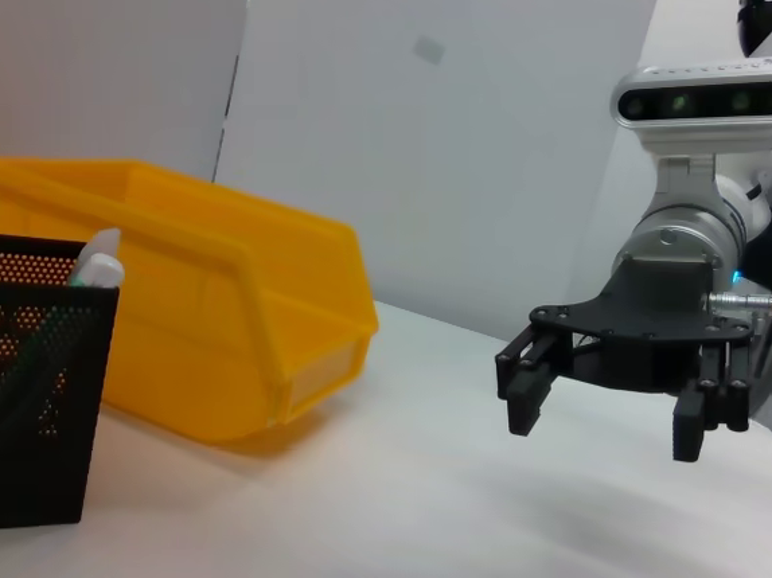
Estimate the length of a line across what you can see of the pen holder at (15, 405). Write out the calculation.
True size ≈ 13.1 cm
Edge pixels: (38, 238), (38, 526)
Size in pixels = 526 - 238 = 288 px
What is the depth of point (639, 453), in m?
0.612
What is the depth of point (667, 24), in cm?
240.2
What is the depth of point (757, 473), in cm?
62.9
